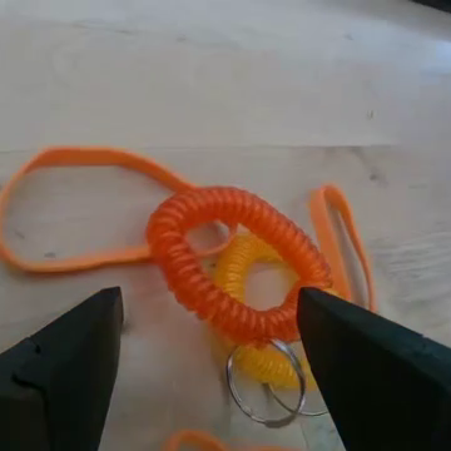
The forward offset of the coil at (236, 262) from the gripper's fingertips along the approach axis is 2.1 centimetres.
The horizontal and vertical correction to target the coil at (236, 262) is 1.0 centimetres to the right and 0.1 centimetres up.
